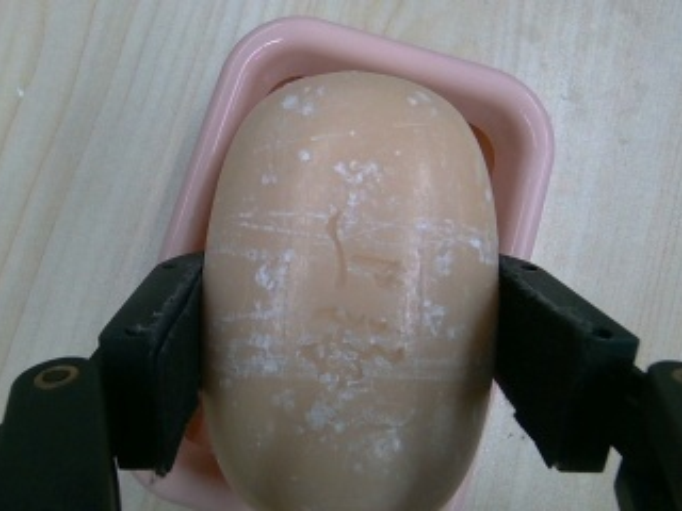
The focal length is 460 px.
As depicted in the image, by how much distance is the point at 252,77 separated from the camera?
11.3 cm

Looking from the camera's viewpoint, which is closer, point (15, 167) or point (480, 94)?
point (480, 94)

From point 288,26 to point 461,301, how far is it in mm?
80

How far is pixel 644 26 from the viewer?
6.09 inches

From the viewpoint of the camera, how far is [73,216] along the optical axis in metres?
0.138

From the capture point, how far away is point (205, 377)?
0.266 feet

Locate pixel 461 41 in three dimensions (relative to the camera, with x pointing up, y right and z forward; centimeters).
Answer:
(6.8, 3.8, 15.0)

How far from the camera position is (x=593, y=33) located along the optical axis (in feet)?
0.503

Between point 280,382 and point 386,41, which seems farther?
point 386,41

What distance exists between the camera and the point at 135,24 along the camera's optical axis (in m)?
0.142

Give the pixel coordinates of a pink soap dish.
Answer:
[533,137]

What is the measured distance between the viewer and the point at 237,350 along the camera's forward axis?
0.246 feet

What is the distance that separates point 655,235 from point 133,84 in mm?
170

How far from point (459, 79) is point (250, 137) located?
6.0cm

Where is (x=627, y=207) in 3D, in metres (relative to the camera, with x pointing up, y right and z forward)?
(0.015, 0.089, 0.151)

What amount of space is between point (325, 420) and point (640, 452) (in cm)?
4.5

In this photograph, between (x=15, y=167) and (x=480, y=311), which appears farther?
(x=15, y=167)

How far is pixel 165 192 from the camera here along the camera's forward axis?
140 millimetres
